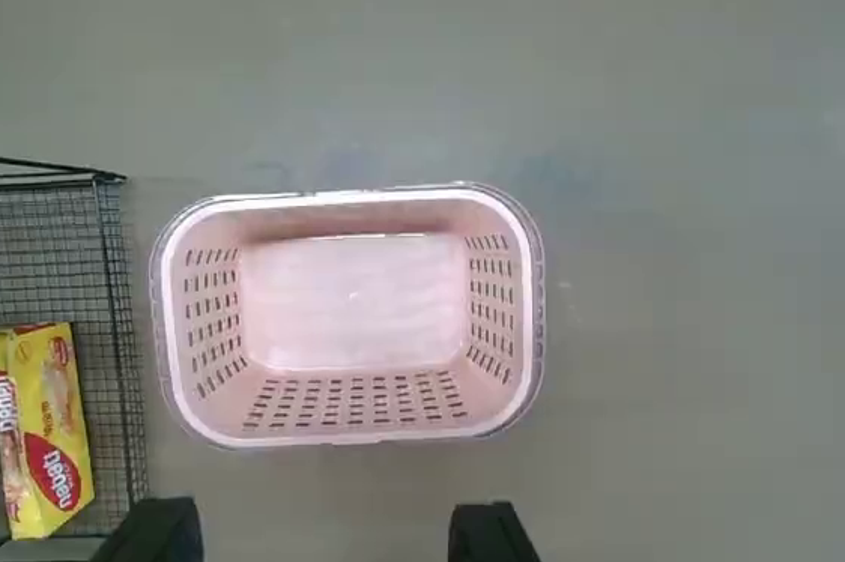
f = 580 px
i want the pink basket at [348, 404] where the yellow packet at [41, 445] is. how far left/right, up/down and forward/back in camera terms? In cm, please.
30.0 cm to the left; 4.4 cm down; 2.7 cm forward
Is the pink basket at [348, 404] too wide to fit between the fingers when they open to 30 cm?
no
